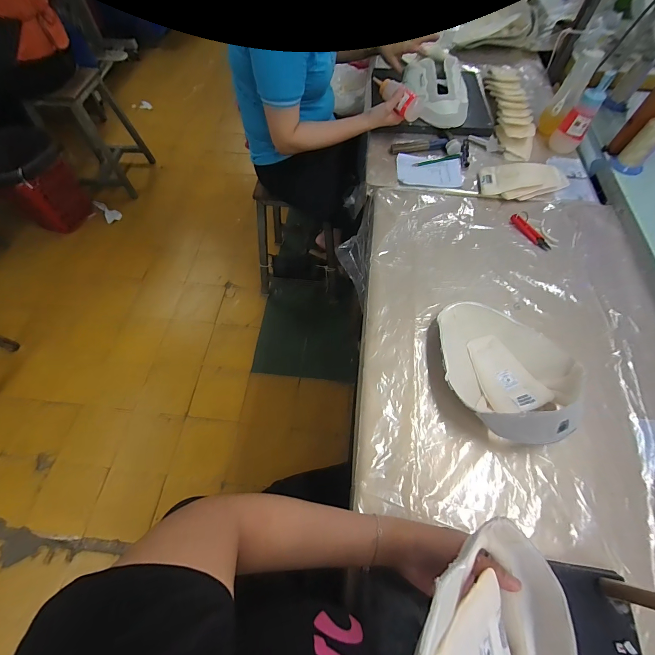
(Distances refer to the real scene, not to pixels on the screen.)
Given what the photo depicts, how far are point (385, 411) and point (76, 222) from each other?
1.87 m

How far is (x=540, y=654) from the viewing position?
0.30 meters

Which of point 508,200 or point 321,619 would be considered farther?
point 508,200

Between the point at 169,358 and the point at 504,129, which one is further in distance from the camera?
the point at 169,358

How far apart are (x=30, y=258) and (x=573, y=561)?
2.00 m

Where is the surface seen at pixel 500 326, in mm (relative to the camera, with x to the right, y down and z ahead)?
(298, -2, 562)

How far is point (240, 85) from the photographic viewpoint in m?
0.79

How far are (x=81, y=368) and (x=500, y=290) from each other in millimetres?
1445

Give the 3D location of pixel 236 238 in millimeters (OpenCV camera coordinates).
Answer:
(-454, -442, 1629)

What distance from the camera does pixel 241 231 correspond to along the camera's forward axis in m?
1.65

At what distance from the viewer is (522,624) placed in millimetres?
319

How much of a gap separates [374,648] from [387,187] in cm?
77.3

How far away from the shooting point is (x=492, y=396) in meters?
0.49

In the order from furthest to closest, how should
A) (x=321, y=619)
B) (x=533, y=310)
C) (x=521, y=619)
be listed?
(x=533, y=310) > (x=521, y=619) > (x=321, y=619)

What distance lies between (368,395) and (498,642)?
0.29 meters

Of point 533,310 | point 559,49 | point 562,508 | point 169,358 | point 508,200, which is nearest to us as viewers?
point 562,508

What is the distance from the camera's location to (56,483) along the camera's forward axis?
3.571 ft

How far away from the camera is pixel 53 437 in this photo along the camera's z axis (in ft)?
3.78

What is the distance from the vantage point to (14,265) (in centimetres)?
138.6

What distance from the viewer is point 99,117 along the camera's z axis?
6.572 feet

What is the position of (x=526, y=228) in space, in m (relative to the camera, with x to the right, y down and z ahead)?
(0.415, -0.206, 0.681)

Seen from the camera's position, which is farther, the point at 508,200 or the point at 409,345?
the point at 508,200

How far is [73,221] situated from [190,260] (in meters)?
0.63
